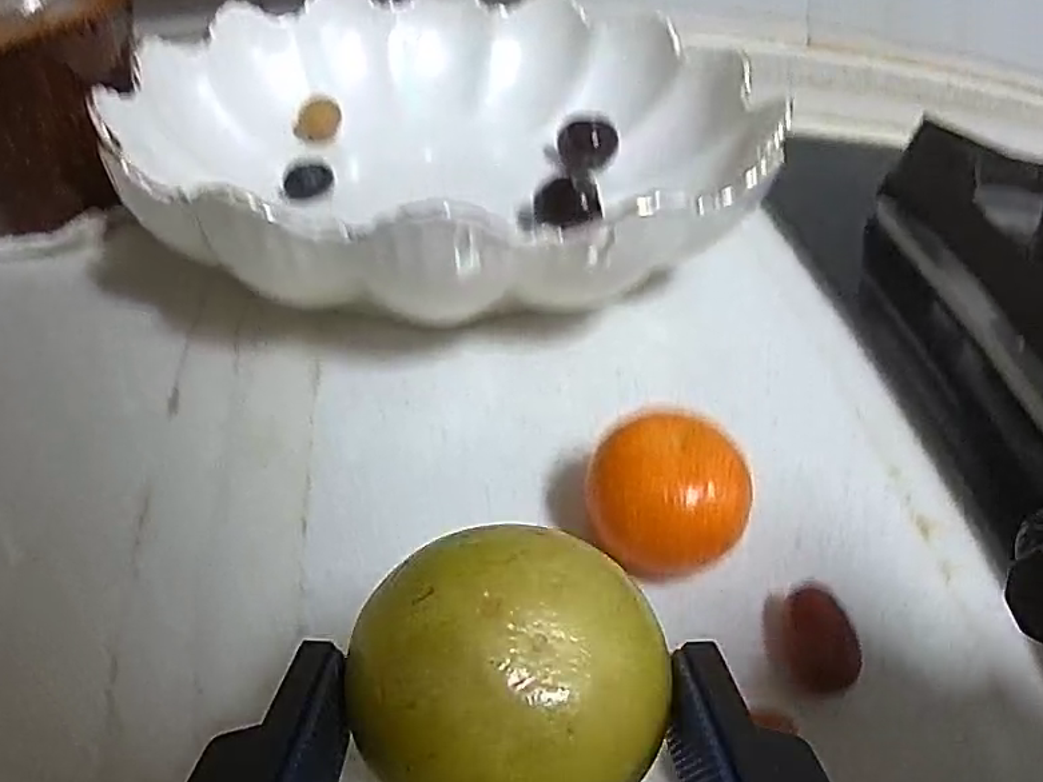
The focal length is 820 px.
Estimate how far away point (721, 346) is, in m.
0.299
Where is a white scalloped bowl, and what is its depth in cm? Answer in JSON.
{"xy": [452, 95], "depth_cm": 41.7}
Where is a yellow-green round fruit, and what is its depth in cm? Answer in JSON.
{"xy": [504, 666], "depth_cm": 9.8}
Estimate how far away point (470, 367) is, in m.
0.281
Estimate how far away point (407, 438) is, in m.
0.256
